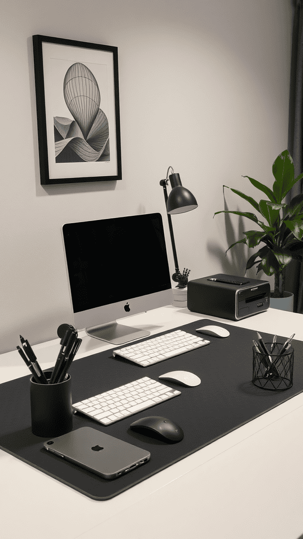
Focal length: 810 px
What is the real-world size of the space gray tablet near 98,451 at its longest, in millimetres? 213 mm.
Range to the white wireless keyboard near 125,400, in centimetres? 187.9 cm.
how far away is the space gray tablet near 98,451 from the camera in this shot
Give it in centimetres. 166.5 cm.
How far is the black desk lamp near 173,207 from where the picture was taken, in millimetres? 2489 mm.
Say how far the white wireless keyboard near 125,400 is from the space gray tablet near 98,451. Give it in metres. 0.231 m.
